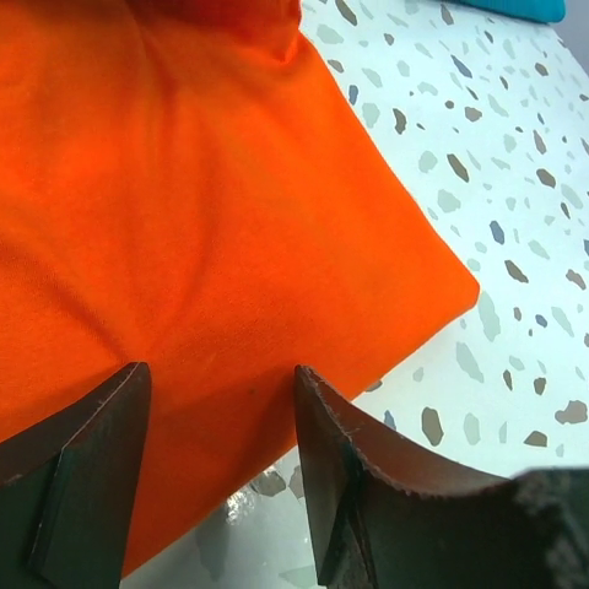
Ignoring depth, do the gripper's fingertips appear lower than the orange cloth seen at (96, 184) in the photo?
Yes.
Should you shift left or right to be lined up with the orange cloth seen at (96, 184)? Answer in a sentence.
For the orange cloth, it's left.
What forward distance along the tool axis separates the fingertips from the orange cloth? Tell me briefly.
Around 5.4 cm forward.
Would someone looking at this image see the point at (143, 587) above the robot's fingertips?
No.
